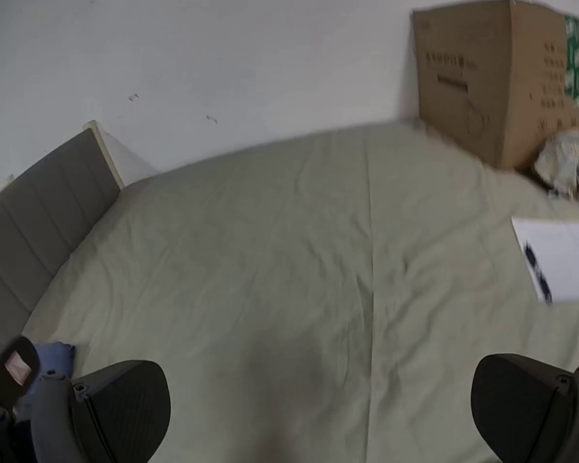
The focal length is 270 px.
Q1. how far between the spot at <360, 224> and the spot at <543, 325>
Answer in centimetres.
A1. 36.3 centimetres

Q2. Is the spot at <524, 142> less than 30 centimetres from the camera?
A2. no

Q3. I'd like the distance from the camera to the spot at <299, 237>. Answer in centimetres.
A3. 50.8 centimetres

